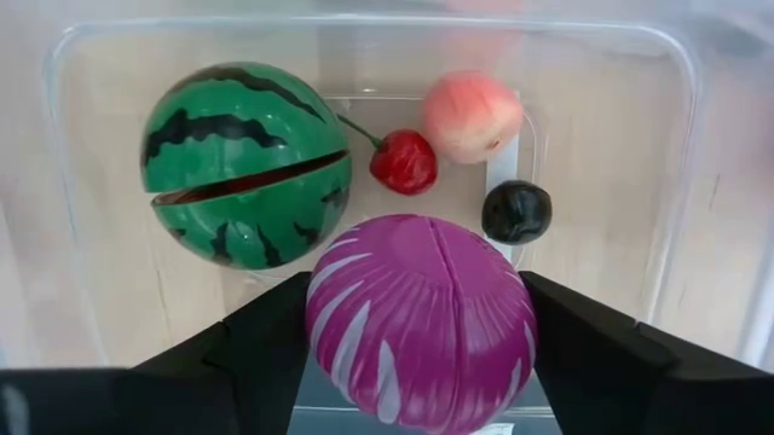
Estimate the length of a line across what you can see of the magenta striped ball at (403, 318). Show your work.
Physical span: about 5.1 cm
Edge pixels: (307, 295), (534, 350)
Span in the image = sqrt((534 - 307)^2 + (350 - 295)^2) = 234 px
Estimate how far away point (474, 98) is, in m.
0.126
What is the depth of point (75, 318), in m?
0.174
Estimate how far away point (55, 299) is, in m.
0.172
